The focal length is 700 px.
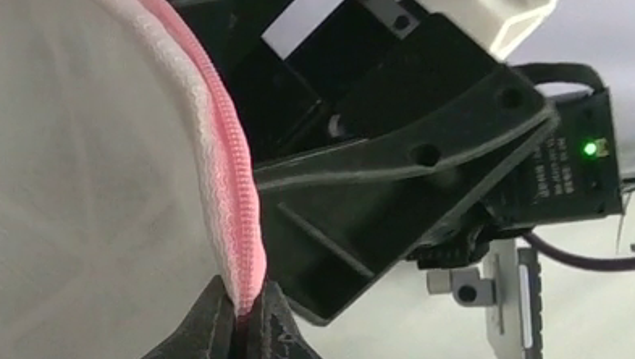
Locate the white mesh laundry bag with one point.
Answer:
(31, 188)

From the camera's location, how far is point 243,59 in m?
0.27

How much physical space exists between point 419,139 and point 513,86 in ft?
0.11

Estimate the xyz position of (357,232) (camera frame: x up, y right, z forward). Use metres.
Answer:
(-0.017, 0.012, 0.222)

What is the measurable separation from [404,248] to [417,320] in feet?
3.53

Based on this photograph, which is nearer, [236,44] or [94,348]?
[94,348]

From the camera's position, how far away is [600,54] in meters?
0.72

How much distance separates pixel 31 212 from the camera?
0.19 metres

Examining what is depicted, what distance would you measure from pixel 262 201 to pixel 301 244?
30 millimetres

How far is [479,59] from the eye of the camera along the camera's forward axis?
0.24 metres

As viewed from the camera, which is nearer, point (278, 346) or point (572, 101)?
point (278, 346)

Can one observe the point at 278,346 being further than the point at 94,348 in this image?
No

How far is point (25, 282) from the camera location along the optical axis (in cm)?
19.5

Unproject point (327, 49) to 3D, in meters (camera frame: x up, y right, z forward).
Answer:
(0.050, 0.003, 0.273)

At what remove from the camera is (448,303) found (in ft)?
4.02

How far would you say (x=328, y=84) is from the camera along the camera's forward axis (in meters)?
0.27

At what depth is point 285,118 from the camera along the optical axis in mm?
262

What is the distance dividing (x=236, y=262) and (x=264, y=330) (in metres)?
0.03
